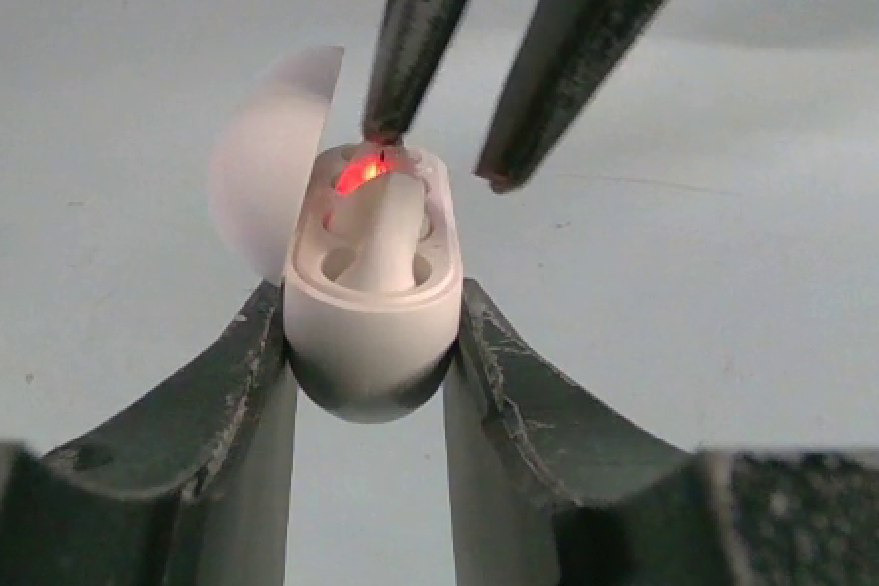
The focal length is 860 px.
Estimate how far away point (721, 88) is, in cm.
47.7
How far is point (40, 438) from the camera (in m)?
0.436
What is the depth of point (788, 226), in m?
0.433
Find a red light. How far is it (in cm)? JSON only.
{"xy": [367, 169], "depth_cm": 11.6}
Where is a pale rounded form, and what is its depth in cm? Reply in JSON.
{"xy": [373, 274], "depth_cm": 10.9}
